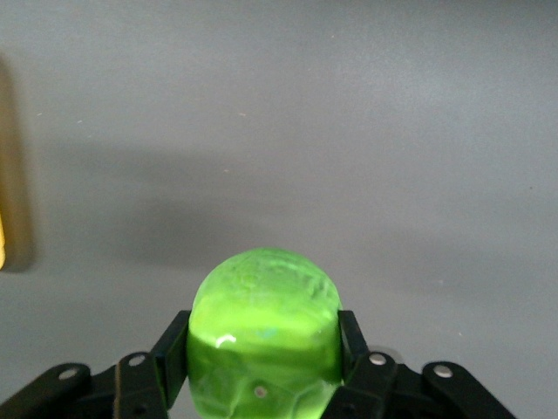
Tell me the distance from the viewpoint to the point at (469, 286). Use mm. 417 mm
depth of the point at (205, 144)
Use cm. 36.4 cm
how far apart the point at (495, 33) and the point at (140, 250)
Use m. 0.445 m
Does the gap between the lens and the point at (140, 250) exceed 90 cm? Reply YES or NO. NO
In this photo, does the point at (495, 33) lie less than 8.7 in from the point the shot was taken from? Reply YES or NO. NO
